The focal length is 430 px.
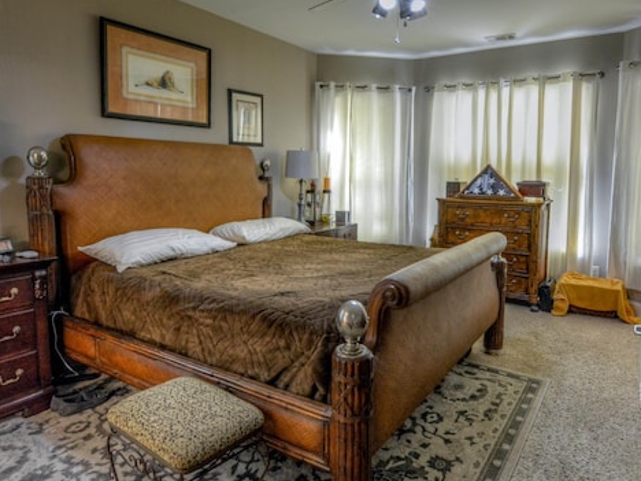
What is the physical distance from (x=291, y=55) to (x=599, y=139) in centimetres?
337

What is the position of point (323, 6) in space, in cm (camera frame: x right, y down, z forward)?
(3, -201, 359)

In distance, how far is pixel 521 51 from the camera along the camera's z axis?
4610 millimetres

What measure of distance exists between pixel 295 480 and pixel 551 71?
4.60m

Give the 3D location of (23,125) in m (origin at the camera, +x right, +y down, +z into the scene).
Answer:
(-1.87, -0.73, 2.72)

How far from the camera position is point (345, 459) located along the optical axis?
1556mm

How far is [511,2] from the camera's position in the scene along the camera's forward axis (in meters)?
3.40

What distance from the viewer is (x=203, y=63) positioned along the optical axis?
3720 mm

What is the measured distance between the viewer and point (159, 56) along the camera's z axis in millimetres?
3389

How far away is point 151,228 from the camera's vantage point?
130 inches

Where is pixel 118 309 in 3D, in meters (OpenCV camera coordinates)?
(-1.12, 0.37, 2.45)

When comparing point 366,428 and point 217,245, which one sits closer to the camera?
point 366,428

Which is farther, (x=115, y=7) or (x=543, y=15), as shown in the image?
(x=543, y=15)

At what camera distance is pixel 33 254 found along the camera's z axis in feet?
8.43

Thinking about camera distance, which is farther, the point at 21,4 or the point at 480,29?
the point at 480,29

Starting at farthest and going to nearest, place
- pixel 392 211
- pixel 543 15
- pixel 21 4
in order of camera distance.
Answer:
pixel 392 211, pixel 543 15, pixel 21 4

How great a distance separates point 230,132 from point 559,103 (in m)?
3.43

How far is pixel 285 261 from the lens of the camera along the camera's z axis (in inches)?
115

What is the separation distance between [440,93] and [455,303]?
344cm

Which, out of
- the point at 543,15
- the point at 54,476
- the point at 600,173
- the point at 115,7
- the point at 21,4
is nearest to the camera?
the point at 54,476

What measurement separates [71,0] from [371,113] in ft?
10.9

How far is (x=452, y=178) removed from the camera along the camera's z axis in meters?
5.14

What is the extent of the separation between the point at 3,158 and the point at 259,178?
220 cm
